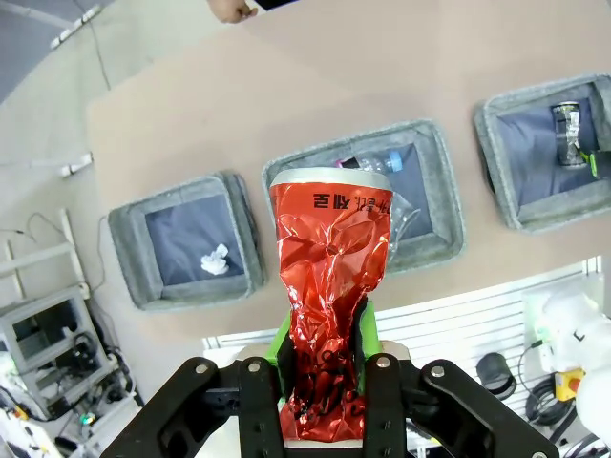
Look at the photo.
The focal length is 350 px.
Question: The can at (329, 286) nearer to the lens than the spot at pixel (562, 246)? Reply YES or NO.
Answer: YES

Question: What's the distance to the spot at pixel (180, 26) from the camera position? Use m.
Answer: roughly 1.476 metres

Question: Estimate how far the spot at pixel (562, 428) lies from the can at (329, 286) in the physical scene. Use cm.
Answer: roughly 88.1 centimetres

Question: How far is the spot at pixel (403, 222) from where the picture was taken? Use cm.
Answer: roughly 57.6 centimetres

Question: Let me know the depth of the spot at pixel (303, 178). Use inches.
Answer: roughly 4.6 inches

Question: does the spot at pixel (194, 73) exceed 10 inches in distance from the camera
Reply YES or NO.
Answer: YES

